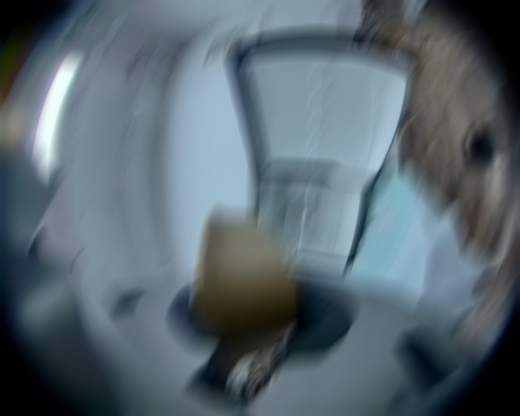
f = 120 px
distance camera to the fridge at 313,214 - 67.2 centimeters
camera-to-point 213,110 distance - 102.4 centimeters
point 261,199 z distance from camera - 53.5 centimeters
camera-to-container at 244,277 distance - 7.1 centimeters
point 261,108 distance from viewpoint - 28.6 centimeters
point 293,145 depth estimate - 35.6 centimeters
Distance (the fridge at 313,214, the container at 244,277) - 67.8 centimeters
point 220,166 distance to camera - 113.1 centimeters
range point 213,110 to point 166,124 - 86.4 centimeters
